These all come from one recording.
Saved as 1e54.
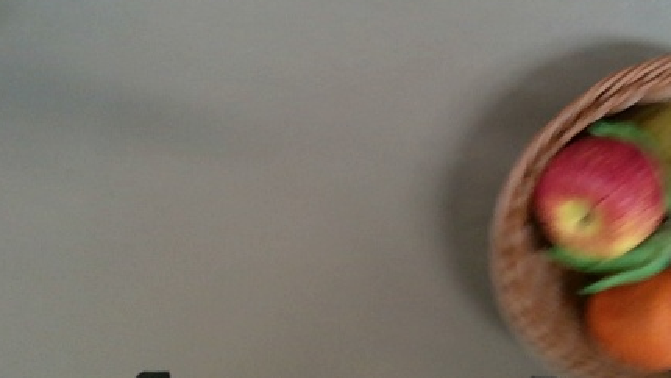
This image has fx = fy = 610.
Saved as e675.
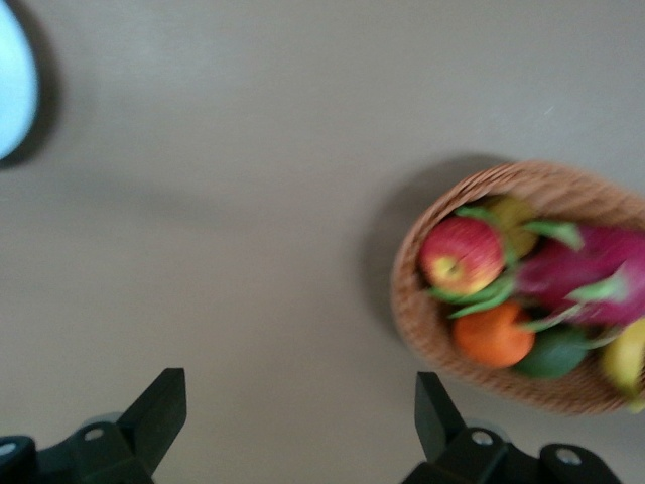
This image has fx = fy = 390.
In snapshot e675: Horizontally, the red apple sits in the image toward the right.
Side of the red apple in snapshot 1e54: right.
